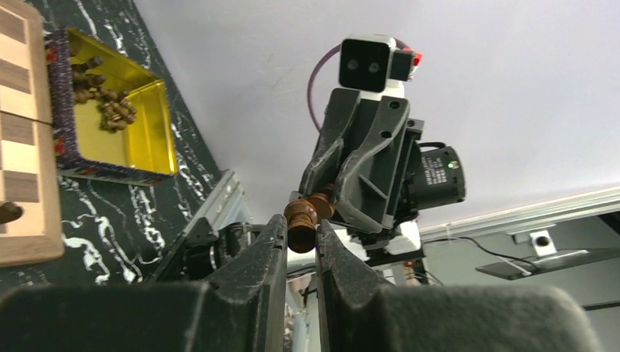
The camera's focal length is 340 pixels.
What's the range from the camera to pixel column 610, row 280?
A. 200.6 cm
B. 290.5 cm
B
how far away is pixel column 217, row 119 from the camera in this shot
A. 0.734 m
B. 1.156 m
A
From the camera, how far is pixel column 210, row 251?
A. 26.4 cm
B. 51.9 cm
B
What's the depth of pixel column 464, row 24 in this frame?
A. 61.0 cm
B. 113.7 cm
A
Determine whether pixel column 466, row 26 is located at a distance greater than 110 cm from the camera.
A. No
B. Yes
A
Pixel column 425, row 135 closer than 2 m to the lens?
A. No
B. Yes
B
